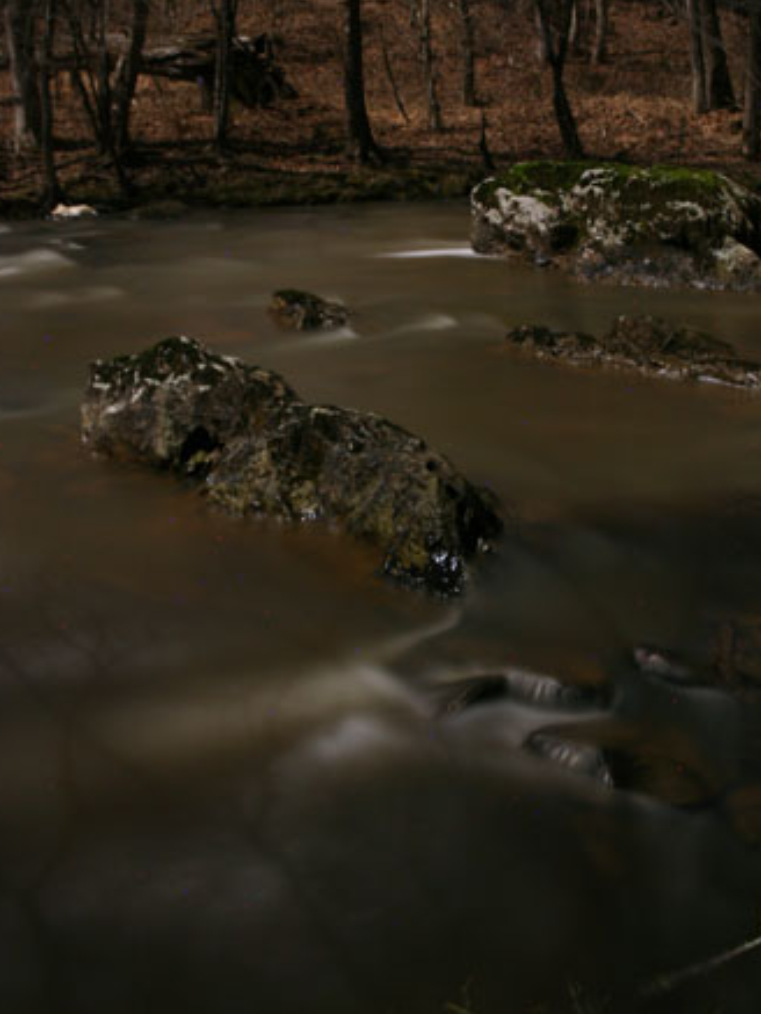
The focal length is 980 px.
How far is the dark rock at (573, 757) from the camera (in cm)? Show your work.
Edges: (523, 740), (614, 778)
Actual span ≈ 30.2 cm
Span in the image = sqrt((614 - 523)^2 + (778 - 740)^2) = 99 px
Distance = focal length * actual span / span in the image = 980 * 30.2 / 99 = 298.9 cm
